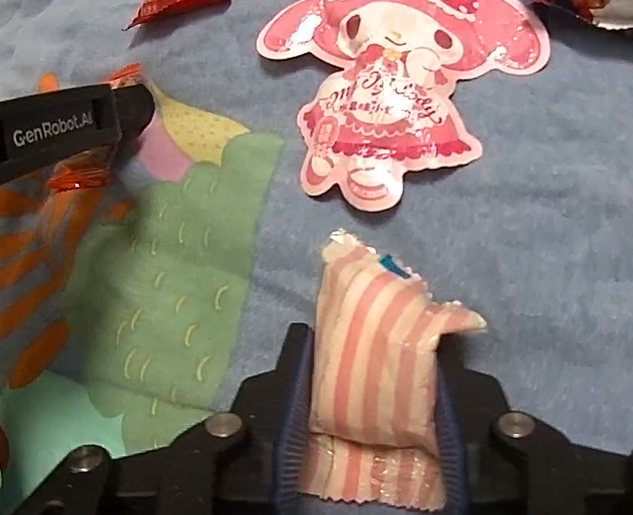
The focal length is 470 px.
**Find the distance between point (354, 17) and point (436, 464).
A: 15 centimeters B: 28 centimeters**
A

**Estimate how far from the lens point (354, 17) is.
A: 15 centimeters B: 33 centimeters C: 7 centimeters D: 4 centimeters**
A

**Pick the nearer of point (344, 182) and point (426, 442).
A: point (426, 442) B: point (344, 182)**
A

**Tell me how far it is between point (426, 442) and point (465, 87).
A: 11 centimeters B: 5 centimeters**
A

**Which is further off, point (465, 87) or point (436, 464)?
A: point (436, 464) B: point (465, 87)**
B

